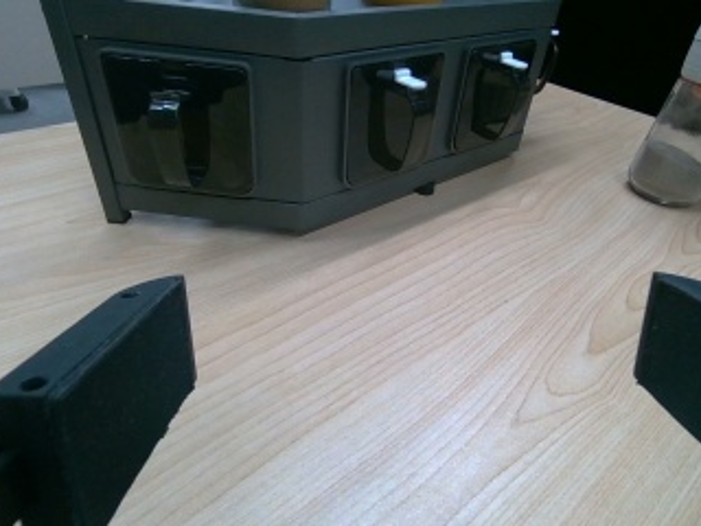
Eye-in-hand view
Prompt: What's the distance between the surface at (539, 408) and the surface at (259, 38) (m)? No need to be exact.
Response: About 0.24 meters apart.

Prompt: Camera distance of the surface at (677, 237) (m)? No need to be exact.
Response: It's about 0.37 meters away.

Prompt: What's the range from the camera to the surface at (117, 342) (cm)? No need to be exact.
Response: The surface at (117, 342) sits about 7 centimeters away.

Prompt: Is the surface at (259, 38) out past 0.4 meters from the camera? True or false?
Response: false

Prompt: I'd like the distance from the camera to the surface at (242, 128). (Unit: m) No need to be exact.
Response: Around 0.29 meters.

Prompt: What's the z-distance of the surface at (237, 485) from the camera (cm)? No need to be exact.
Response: About 19 centimeters.

